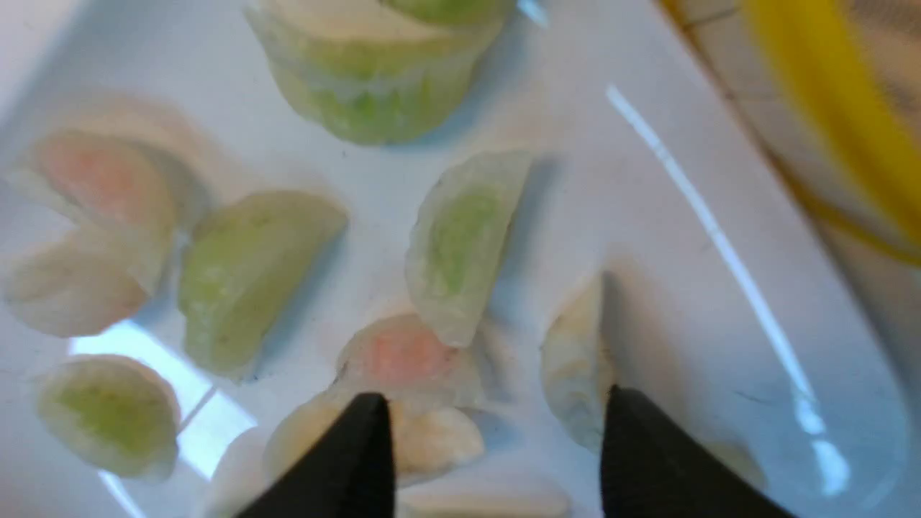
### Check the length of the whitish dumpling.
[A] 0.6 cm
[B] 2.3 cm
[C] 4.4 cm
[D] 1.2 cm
[C]

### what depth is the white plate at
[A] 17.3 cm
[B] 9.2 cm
[A]

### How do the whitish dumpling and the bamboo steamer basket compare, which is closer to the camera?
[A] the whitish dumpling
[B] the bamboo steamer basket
[B]

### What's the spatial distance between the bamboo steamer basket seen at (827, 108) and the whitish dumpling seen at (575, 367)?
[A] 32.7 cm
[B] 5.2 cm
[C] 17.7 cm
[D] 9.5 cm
[D]

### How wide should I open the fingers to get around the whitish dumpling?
1.9 cm

